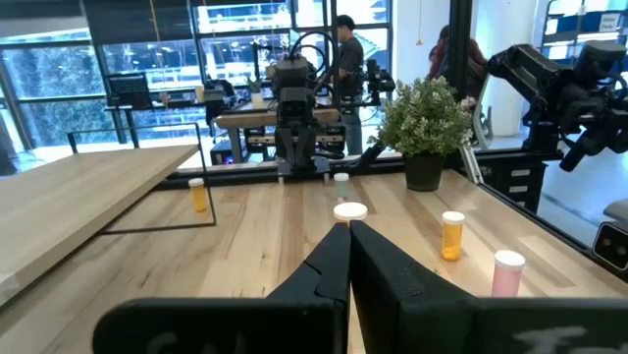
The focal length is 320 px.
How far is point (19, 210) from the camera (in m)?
0.277
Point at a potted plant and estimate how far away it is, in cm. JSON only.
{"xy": [426, 129], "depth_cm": 55.8}
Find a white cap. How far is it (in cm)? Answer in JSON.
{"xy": [508, 260], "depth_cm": 31.0}
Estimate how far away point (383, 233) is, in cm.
50.0
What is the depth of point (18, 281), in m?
0.183
